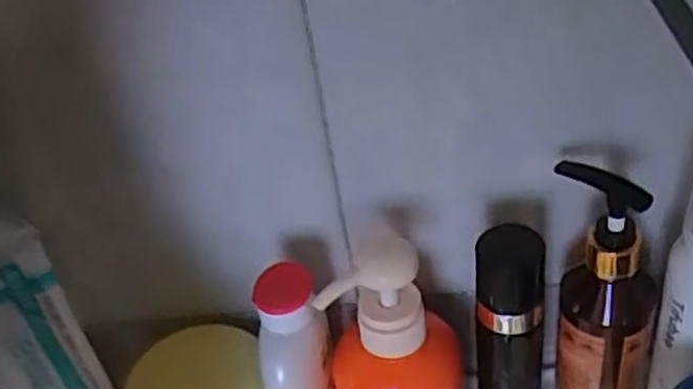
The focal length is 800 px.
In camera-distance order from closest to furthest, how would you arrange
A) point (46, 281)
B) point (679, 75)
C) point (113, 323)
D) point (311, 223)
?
1. point (679, 75)
2. point (46, 281)
3. point (311, 223)
4. point (113, 323)

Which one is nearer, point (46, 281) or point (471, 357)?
point (46, 281)

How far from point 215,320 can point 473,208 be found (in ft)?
0.560

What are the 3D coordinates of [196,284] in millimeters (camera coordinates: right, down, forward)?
(-87, 53, 482)

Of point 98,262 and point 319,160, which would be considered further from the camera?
point 98,262

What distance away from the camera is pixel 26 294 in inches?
15.80

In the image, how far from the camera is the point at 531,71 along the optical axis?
1.329 feet

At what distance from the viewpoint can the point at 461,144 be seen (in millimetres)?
467

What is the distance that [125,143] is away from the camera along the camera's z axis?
42.6cm

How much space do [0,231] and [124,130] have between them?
7.4cm

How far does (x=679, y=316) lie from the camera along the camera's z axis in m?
0.392

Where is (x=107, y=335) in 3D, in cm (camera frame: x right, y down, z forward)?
(-14.2, 8.6, 50.2)

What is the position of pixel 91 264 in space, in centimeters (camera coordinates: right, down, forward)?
(-14.4, 4.1, 47.8)

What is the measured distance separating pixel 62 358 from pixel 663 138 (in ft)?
1.081

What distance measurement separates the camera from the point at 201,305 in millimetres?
490

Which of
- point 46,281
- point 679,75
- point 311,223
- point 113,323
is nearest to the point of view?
point 679,75

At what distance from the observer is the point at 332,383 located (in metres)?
0.447

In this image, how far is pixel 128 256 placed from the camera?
1.554ft

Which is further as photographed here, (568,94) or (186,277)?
(186,277)

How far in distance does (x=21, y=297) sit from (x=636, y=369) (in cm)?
31.9

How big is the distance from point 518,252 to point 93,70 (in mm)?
220

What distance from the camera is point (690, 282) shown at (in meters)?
0.384

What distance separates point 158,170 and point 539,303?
0.210 m
